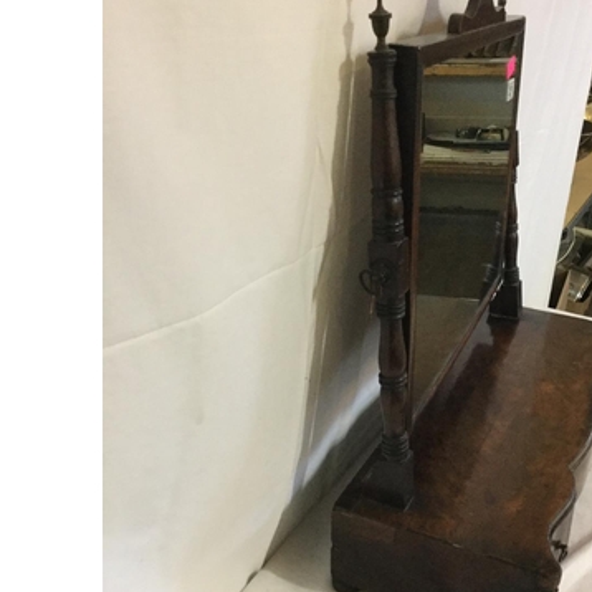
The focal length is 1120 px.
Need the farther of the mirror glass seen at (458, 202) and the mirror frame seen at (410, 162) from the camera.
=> The mirror glass is further.
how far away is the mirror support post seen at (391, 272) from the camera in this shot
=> It's roughly 0.987 meters from the lens.
